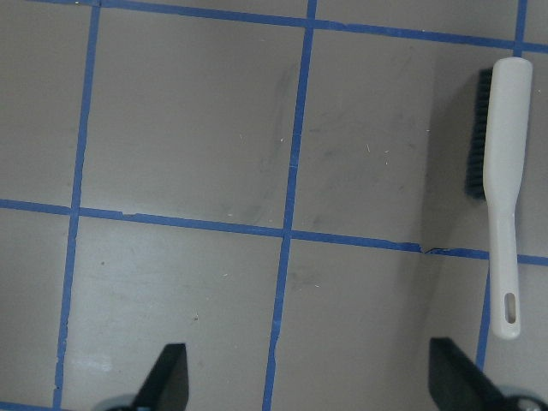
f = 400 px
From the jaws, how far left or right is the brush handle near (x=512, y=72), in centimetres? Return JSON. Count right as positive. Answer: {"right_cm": 22.2}
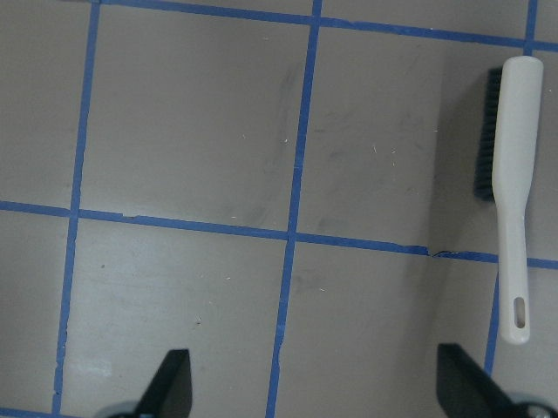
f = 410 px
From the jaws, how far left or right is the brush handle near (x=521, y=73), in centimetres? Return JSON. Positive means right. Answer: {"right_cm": 22.0}
